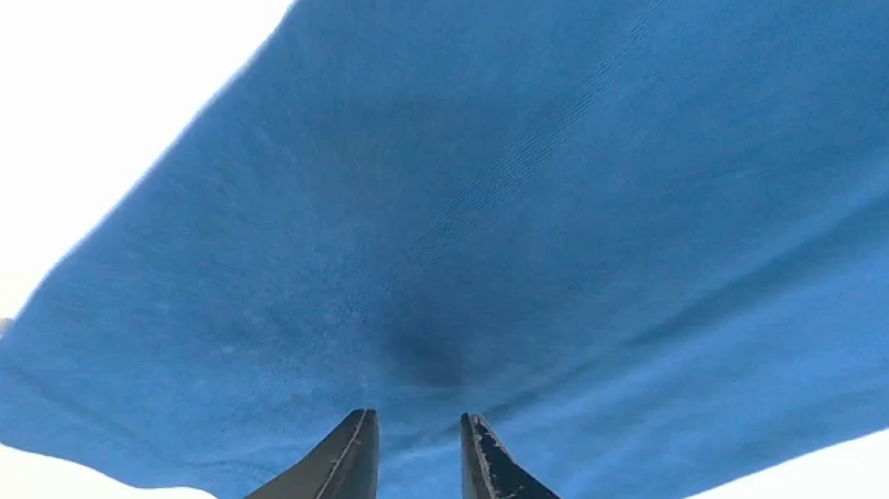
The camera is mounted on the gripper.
(1) What is the current distance between the fingertips and the blue cloth at (564, 180), in mm? Tell me briefly.
Solution: roughly 67 mm
